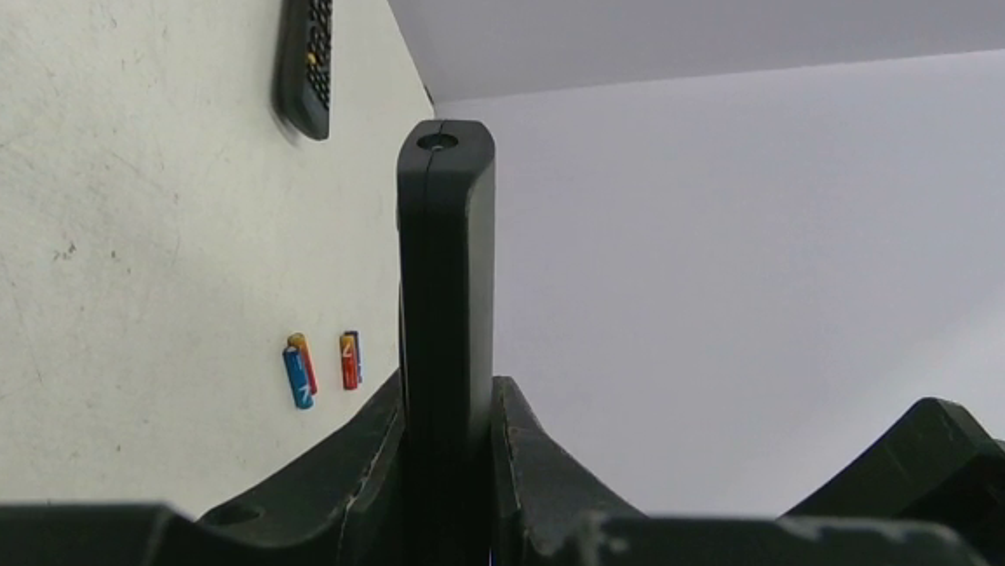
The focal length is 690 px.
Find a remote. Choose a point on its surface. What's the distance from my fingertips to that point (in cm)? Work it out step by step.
Where the fingertips would meet: pixel (456, 386), depth ≈ 14.9 cm
Remote: pixel (302, 72), depth ≈ 43.9 cm
Forward = object depth − fingertip depth = 43.9 − 14.9 = 29.0 cm
Right of the fingertips ≈ -10.9 cm
Down from the fingertips ≈ -16.8 cm
Straight-line distance = √(forward² + right² + down²) = √(29.0² + (-10.9)² + (-16.8)²) = 35.2 cm
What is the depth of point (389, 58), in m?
0.741
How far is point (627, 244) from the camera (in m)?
0.900
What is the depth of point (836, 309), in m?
0.833
